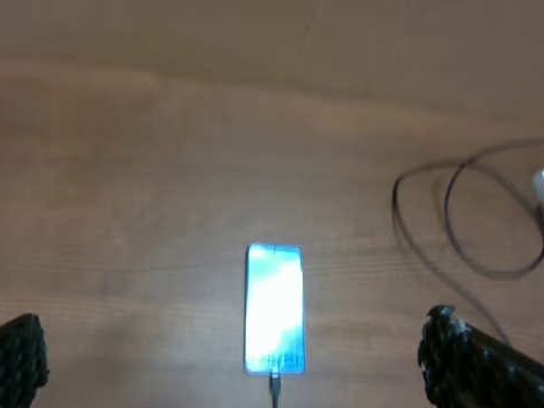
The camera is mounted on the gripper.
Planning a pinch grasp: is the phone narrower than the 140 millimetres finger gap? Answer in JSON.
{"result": true}
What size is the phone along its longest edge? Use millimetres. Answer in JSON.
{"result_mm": 160}
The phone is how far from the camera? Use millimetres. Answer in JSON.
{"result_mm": 476}
